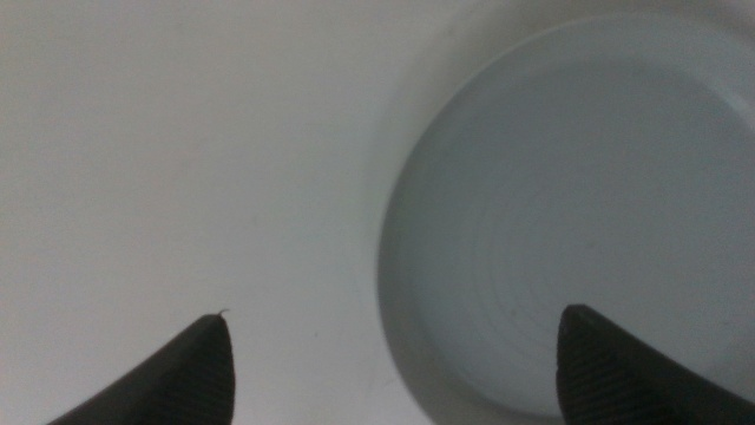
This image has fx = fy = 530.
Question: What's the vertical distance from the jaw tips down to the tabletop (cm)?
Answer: I'd estimate 9.5 cm.

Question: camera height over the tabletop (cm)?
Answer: It's 20.3 cm up.

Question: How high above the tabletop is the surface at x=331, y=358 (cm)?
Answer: Its height is 0.0 cm.

